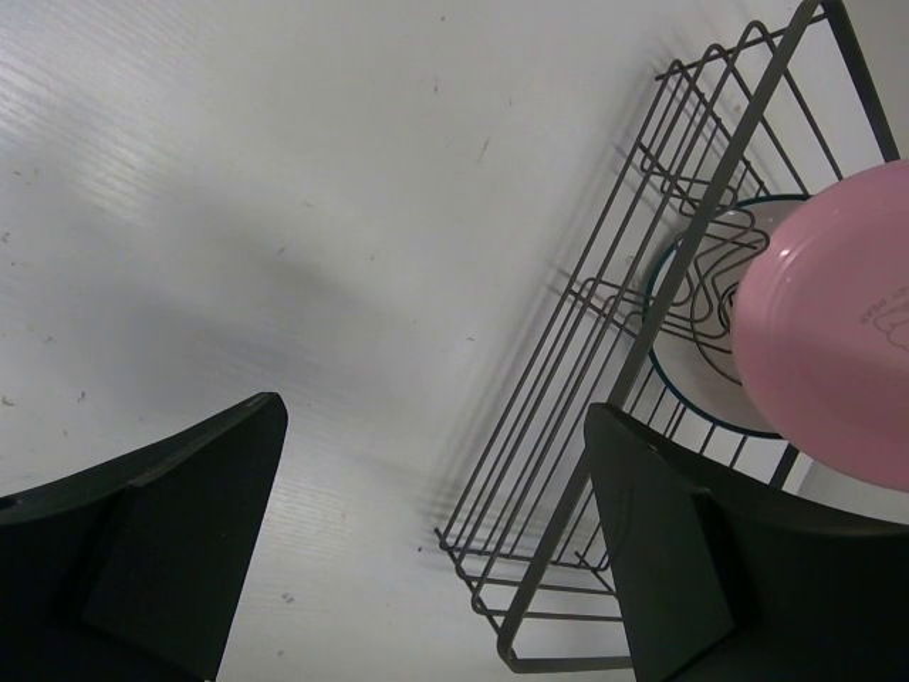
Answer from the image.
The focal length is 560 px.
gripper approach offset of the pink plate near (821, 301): 18 cm
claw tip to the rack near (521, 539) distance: 33 cm
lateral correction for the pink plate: right: 25 cm
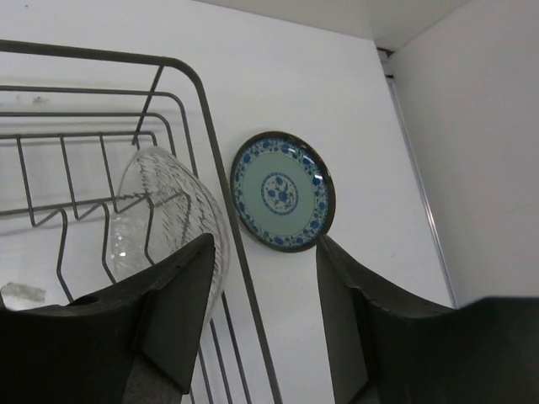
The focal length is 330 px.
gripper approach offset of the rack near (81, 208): 10 cm
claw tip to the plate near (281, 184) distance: 27 cm
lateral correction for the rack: left: 17 cm
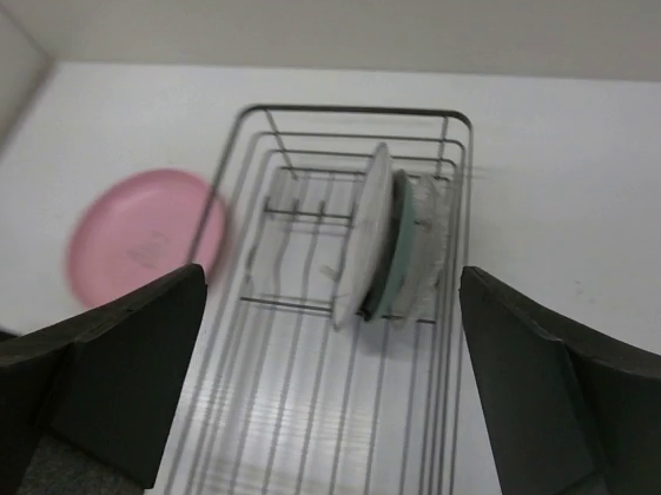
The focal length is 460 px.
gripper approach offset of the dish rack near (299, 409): 7 cm
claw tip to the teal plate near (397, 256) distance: 23 cm
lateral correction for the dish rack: left: 4 cm
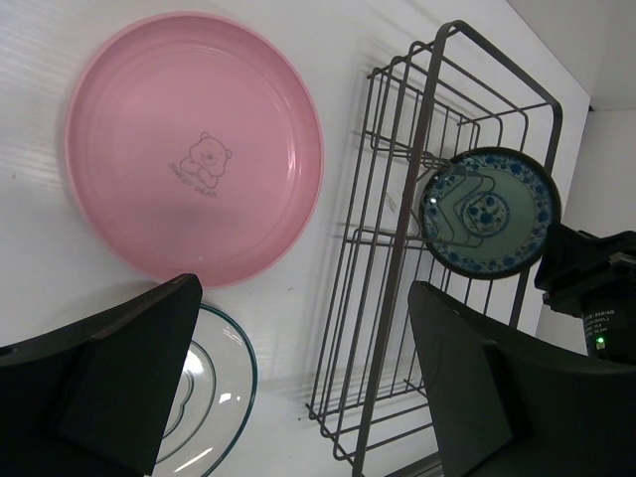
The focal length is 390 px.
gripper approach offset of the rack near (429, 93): 20 cm
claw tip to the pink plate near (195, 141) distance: 19 cm
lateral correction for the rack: right: 9 cm
